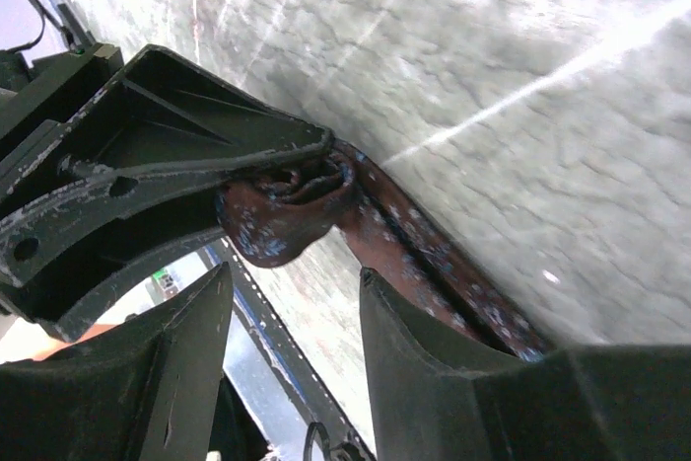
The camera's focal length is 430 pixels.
- how far till the fingertips are even with the roll at [284, 209]
I need it in millimetres. Answer in a sentence.
- The forward distance from the fingertips along the approach axis to the roll at [284, 209] is 20mm.
- how much to nudge the hand left or right for the roll at [284, 209]
I need it in millimetres. Answer in a sentence.
- I need to move sideways to line up with the roll at [284, 209], and the move is 4mm to the left.
